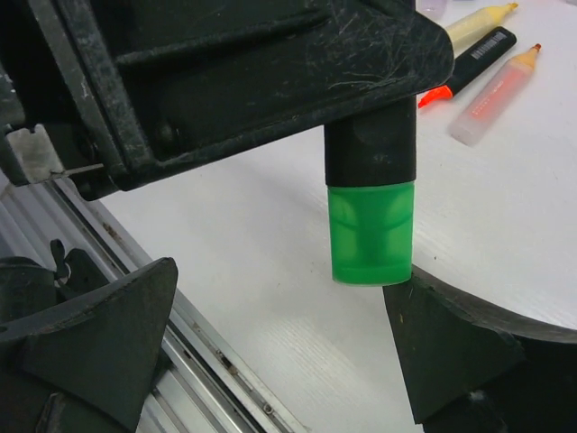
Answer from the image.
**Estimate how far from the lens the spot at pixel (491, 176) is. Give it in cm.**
That's 29.4 centimetres.

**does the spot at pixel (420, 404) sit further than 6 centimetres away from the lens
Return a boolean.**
true

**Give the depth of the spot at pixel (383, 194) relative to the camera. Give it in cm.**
It's about 10.5 centimetres away.

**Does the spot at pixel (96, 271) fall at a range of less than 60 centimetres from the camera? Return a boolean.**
true

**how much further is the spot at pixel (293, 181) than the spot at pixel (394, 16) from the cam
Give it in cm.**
The spot at pixel (293, 181) is 26.9 centimetres farther back.

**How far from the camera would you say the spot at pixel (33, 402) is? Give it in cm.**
6.8 centimetres.

